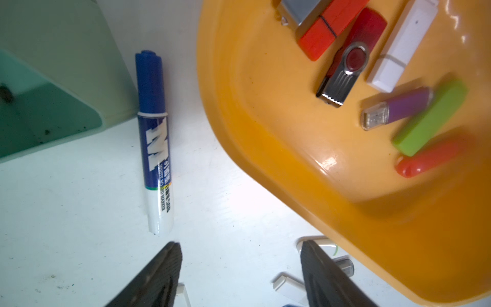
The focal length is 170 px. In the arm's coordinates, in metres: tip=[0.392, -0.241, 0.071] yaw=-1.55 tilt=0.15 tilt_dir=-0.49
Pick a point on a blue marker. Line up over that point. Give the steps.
Blue marker: at (152, 115)
Where the gripper would land: (238, 189)
Error right in the picture ≈ -0.055 m
Error up in the picture ≈ 0.063 m
Picture right, in the arm's axes = (cos(yaw), sin(yaw)) = (cos(-1.55), sin(-1.55)) = (0.021, -1.000)
Picture up, in the arm's axes = (-sin(yaw), cos(yaw)) = (1.000, 0.021)
Move = error right × picture right + error up × picture up = -0.055 × (0.021, -1.000) + 0.063 × (1.000, 0.021) = (0.062, 0.056) m
Target = tip + move = (0.392, -0.241) + (0.062, 0.056) = (0.454, -0.185) m
Distance to move = √(0.062² + 0.056²) = 0.084 m
Lined up to begin with (within 0.02 m)? 0.084 ≥ 0.02, so no
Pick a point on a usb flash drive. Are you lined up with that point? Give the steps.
Usb flash drive: at (406, 105)
Where the gripper would land: (238, 189)
Error right in the picture ≈ 0.121 m
Error up in the picture ≈ 0.067 m
Picture right, in the arm's axes = (cos(yaw), sin(yaw)) = (cos(-1.55), sin(-1.55)) = (0.021, -1.000)
Picture up, in the arm's axes = (-sin(yaw), cos(yaw)) = (1.000, 0.021)
Move = error right × picture right + error up × picture up = 0.121 × (0.021, -1.000) + 0.067 × (1.000, 0.021) = (0.070, -0.120) m
Target = tip + move = (0.392, -0.241) + (0.070, -0.120) = (0.462, -0.361) m
Distance to move = √(0.070² + (-0.120)²) = 0.139 m
Lined up (within 0.02 m)? 0.139 ≥ 0.02, so no
